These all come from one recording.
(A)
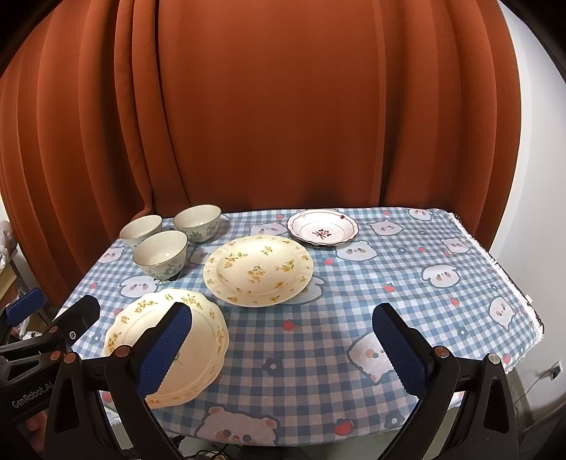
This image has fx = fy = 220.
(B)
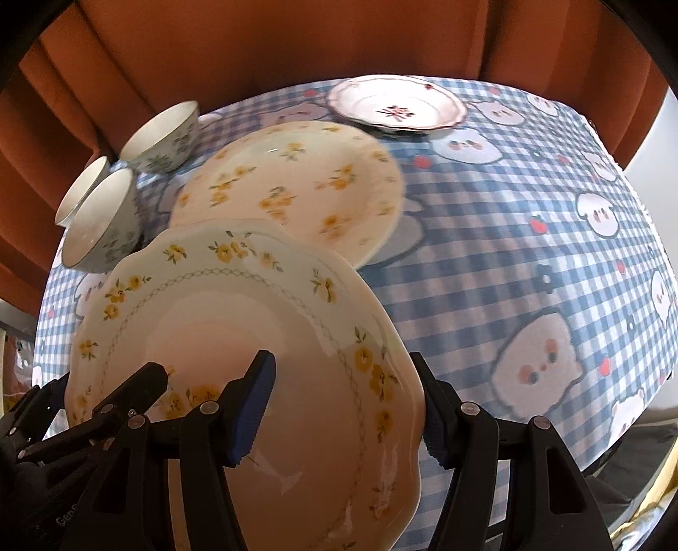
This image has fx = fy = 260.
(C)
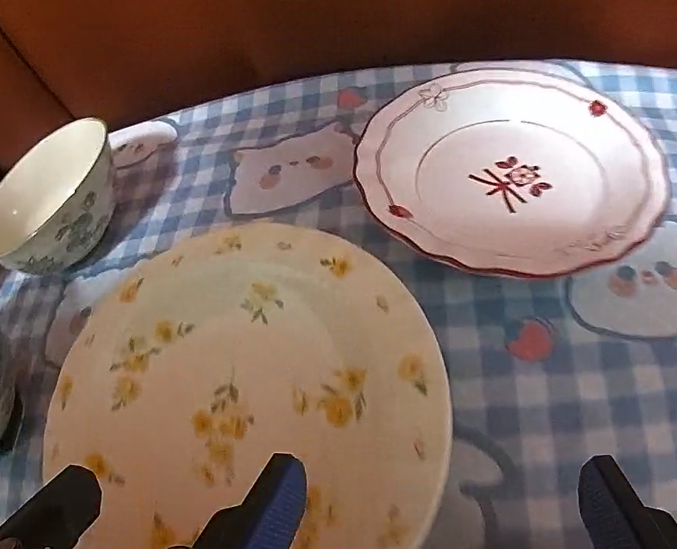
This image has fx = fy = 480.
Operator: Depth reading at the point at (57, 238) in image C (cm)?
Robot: 26.7 cm
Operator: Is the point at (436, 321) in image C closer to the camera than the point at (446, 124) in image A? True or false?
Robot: true
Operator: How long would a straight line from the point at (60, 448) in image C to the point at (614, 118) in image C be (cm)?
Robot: 36.5 cm
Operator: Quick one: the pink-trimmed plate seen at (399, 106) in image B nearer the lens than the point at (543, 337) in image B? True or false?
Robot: false
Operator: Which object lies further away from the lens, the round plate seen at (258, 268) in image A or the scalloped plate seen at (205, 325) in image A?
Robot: the round plate
